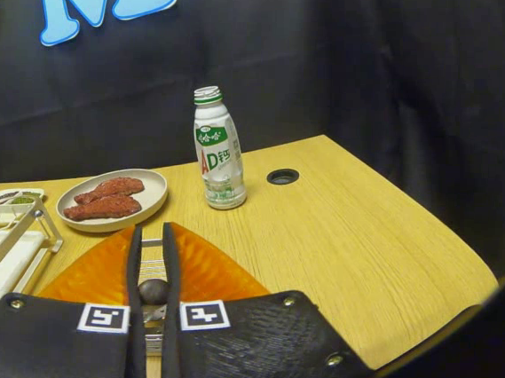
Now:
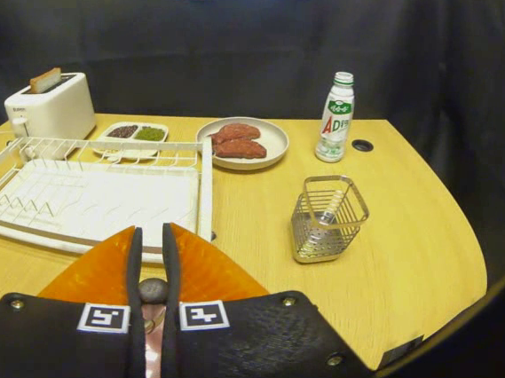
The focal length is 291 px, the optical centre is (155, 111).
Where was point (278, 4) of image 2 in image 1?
[147, 30]
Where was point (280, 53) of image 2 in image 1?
[162, 86]
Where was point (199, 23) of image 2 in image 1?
[70, 72]
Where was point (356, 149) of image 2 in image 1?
[272, 184]
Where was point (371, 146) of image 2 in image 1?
[296, 175]
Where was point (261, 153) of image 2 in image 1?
[131, 210]
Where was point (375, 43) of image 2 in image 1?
[279, 45]
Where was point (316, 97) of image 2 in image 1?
hidden
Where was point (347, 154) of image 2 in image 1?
[254, 194]
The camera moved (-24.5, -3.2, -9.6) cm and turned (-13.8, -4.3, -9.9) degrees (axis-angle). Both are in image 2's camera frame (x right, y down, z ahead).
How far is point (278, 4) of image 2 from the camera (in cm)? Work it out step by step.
In image 1: (147, 30)
Lens distortion: too large to triangulate
Estimated depth: about 65.7 cm
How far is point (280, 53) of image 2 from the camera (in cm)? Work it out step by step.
In image 1: (162, 86)
Lens distortion: too large to triangulate
Estimated depth: about 70.5 cm
